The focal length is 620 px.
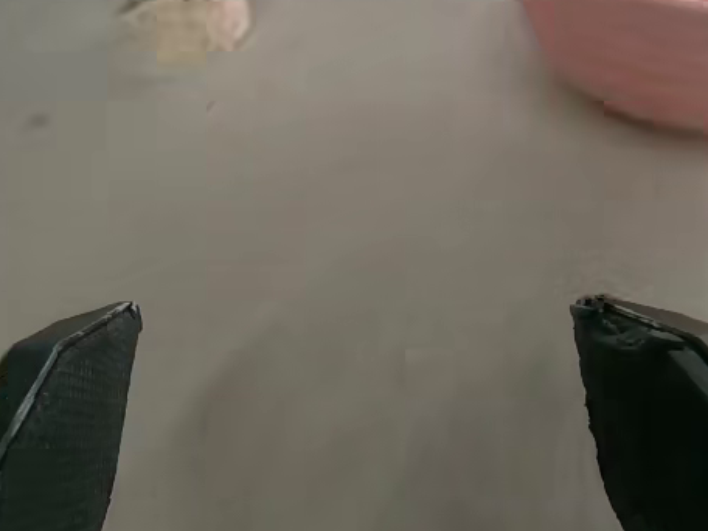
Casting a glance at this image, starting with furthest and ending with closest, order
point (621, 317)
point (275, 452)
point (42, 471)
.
point (275, 452) > point (621, 317) > point (42, 471)

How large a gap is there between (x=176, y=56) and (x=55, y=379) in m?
0.216

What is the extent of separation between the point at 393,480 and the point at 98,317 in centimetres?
6.4

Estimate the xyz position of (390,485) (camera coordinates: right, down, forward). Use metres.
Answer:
(0.007, 0.042, 0.117)

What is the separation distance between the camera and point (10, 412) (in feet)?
0.198

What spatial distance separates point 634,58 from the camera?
0.544 ft

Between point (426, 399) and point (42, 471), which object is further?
point (426, 399)

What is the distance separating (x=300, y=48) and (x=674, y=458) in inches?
8.27

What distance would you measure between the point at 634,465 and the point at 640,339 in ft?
0.053

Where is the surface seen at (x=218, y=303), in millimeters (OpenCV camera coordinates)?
(-36, 10, 161)

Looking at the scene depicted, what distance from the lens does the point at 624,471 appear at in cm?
8.3

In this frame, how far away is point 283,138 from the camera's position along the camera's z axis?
210 millimetres

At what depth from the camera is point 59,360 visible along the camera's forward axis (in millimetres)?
69

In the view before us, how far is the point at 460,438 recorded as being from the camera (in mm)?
117

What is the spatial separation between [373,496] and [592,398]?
0.045 m

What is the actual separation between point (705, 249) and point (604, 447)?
0.282ft

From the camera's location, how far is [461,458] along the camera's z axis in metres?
0.113

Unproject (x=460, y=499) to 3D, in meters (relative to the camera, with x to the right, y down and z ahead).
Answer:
(0.018, 0.041, 0.107)

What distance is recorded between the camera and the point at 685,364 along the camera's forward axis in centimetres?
7.3

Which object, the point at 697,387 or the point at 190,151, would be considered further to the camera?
the point at 190,151

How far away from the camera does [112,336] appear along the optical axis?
0.087m

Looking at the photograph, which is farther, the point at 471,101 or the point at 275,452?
the point at 471,101

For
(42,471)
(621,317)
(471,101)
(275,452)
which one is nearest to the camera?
(42,471)
